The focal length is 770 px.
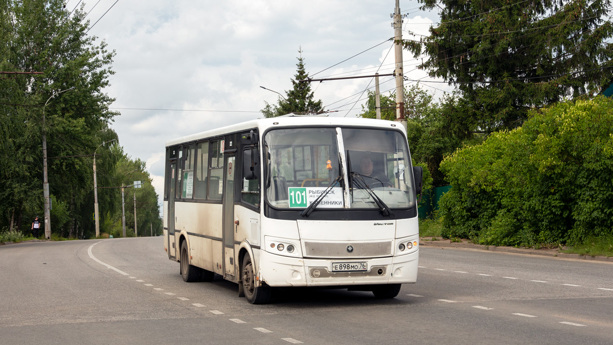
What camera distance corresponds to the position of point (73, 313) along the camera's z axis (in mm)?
11194

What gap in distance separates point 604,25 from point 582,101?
12970 millimetres

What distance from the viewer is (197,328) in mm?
9708

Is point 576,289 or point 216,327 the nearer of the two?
point 216,327

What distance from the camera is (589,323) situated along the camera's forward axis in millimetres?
9375

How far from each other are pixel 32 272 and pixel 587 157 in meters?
14.3

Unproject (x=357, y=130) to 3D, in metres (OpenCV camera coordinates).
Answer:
(0.79, -0.65, 11.84)

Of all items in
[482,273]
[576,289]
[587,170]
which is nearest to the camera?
[576,289]

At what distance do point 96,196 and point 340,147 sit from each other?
58.4m

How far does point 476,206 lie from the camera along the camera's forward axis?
26682 mm

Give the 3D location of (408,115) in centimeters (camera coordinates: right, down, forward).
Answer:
(830, -469, 6290)

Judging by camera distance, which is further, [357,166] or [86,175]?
[86,175]

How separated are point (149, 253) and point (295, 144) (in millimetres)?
16001

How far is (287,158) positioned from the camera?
37.5 ft

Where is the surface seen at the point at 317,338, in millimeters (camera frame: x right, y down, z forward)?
(119, 1876, 8734)

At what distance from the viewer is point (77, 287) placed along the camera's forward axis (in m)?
15.0

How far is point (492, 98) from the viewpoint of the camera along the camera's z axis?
34.2 m

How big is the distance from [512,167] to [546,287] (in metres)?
10.1

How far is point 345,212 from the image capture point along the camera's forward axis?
36.8ft

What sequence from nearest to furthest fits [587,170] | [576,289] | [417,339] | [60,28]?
[417,339]
[576,289]
[587,170]
[60,28]

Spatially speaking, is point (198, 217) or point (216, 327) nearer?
point (216, 327)

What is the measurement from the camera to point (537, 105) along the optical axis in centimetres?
3390

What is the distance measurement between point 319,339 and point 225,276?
4.80m
